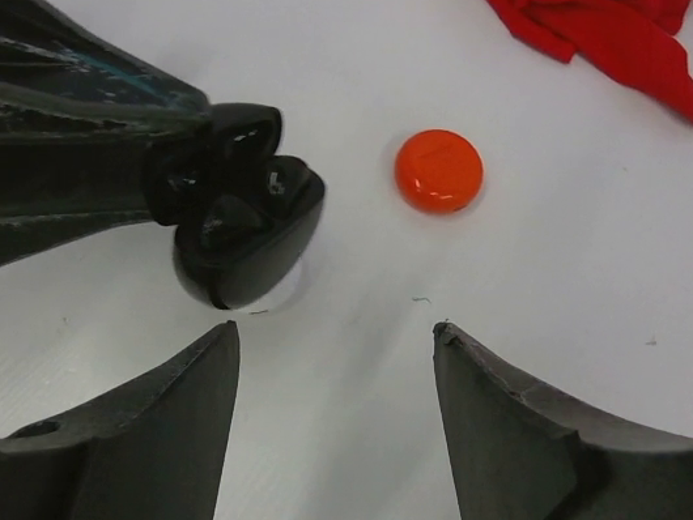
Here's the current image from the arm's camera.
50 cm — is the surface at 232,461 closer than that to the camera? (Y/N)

Y

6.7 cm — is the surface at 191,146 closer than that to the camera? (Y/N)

N

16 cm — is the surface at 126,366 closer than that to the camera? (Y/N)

N

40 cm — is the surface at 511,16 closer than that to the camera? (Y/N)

Y

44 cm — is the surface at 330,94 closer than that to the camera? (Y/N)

Y

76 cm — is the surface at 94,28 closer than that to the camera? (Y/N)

Y

